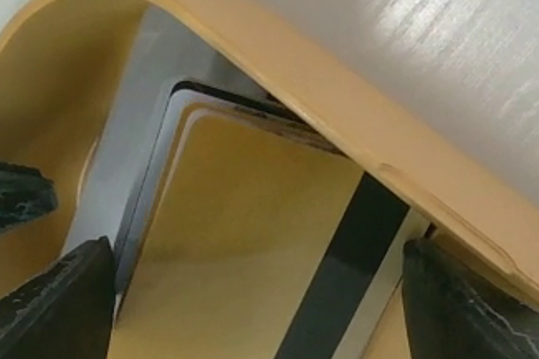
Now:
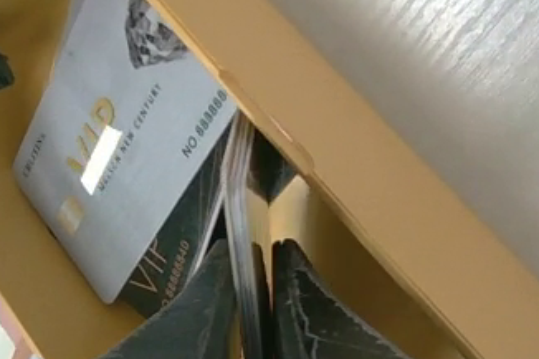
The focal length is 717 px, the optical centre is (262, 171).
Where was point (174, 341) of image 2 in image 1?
on the gripper
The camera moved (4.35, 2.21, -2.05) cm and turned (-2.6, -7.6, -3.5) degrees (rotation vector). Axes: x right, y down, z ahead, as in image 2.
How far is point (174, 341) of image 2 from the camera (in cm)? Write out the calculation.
Same point in image 1: it moves with the camera, so can't triangulate
Depth by eye ≈ 9.0 cm
